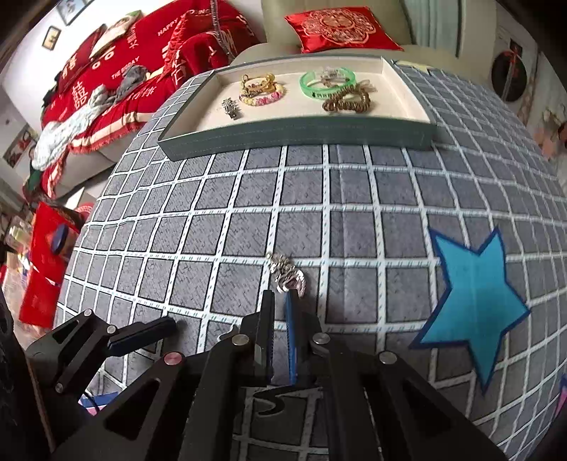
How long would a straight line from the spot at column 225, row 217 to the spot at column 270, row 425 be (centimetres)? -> A straight line from the spot at column 225, row 217 to the spot at column 270, row 425 would be 15.9 cm long.
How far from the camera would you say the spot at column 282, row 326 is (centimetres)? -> Relative to the camera, the spot at column 282, row 326 sits at a depth of 13.0 cm.
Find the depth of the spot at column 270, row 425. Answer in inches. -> The range from the camera to the spot at column 270, row 425 is 4.0 in.
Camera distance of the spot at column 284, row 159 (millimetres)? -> The spot at column 284, row 159 sits 191 mm from the camera.
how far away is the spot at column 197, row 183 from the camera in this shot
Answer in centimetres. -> The depth of the spot at column 197, row 183 is 20.2 cm.
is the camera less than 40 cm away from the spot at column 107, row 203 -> Yes
